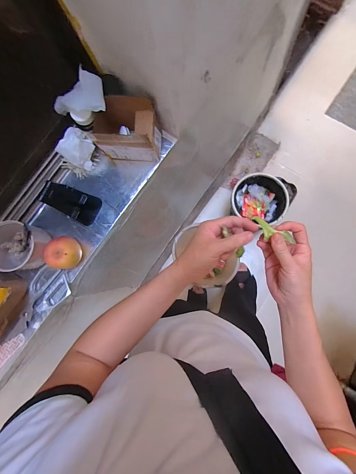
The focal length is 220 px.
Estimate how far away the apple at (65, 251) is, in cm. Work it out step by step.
Opposite edges: (43, 253), (82, 253)
Physical span ≈ 9.1 cm
Apparent span = 82 - 43 = 39 px
Depth = focal length * physical span / apparent span = 220 * 9.1 / 39 = 51.3 cm
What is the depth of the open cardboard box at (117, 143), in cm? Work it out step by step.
Opposite edges: (92, 133), (161, 133)
Physical span ≈ 16.0 cm
Apparent span = 161 - 92 = 69 px
Depth = focal length * physical span / apparent span = 220 * 16.0 / 69 = 51.0 cm
